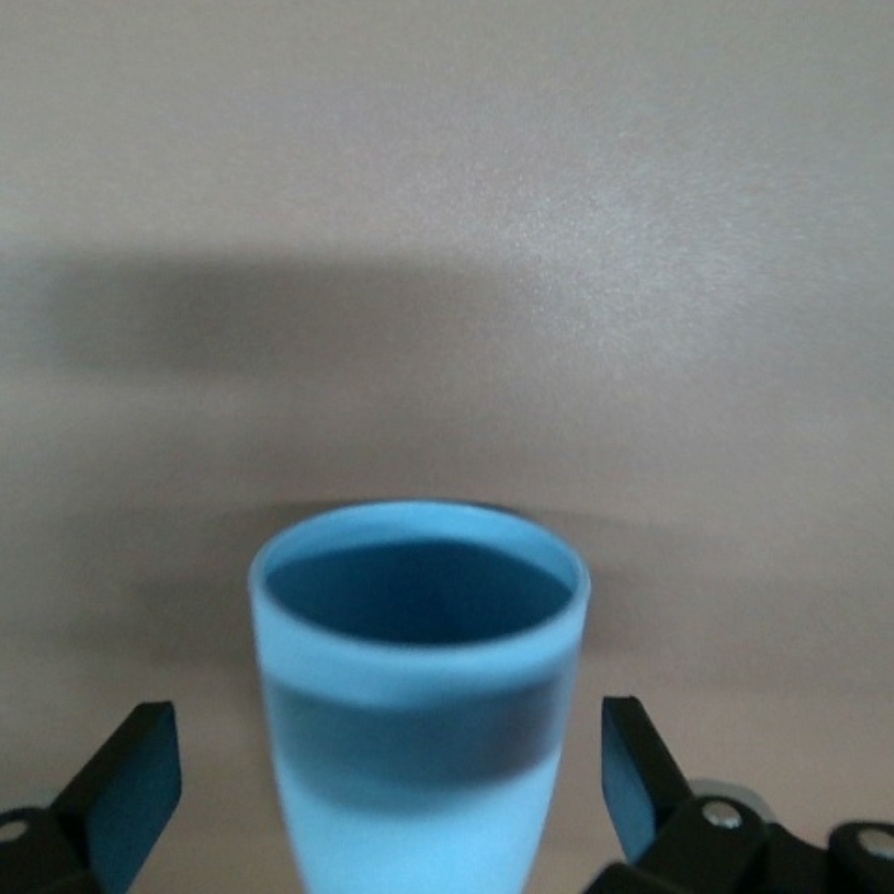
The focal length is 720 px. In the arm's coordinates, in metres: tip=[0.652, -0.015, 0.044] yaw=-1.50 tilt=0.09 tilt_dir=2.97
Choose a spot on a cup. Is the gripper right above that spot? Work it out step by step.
Cup: at (419, 747)
Going straight down, the gripper lands at: (391, 712)
Error right in the image ≈ 0.008 m
Error up in the image ≈ -0.005 m
Image right, in the arm's axes = (cos(yaw), sin(yaw)) = (cos(-1.50), sin(-1.50)) = (0.071, -0.997)
Image up, in the arm's axes = (-sin(yaw), cos(yaw)) = (0.997, 0.071)
Move = error right * image right + error up * image up = 0.008 * (0.071, -0.997) + (-0.005) * (0.997, 0.071) = (-0.004, -0.008) m
New position = tip + move = (0.652, -0.015) + (-0.004, -0.008) = (0.648, -0.023) m
Length of the move = sqrt((-0.004)^2 + (-0.008)^2) = 0.009 m
Lined up (within 0.02 m)? 0.009 < 0.02, so yes
